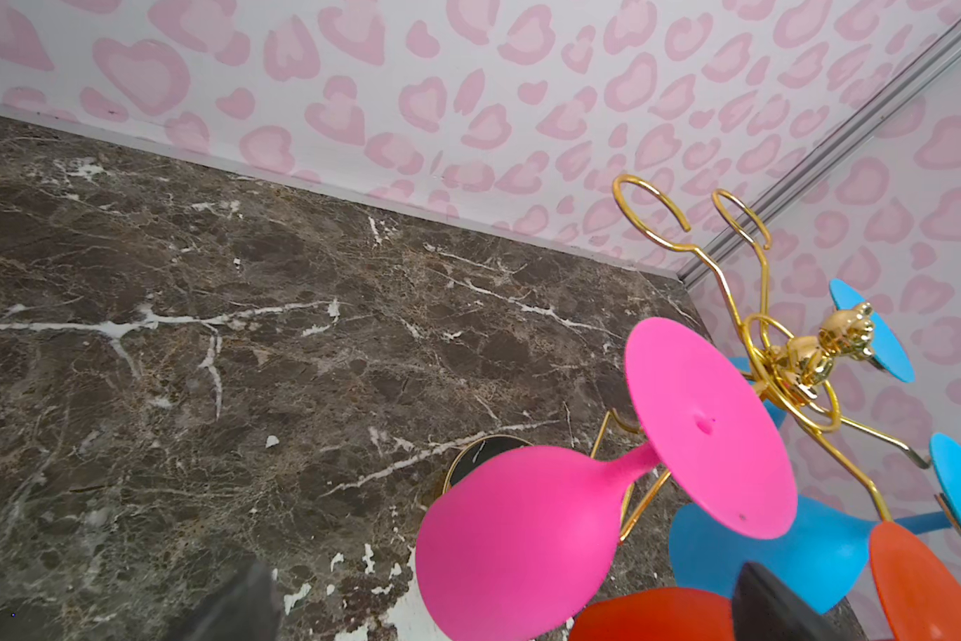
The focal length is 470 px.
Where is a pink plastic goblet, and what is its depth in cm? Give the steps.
Pixel: (519, 535)
Edges: (416, 553), (762, 406)
Size in the image = sqrt((762 - 416)**2 + (553 - 406)**2) = 376 px
Real size ~ 18.1 cm
Depth = focal length * real size / size in the image = 470 * 18.1 / 376 = 22.6 cm
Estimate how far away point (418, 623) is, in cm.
36.5
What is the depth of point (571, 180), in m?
0.704
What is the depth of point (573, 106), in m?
0.605
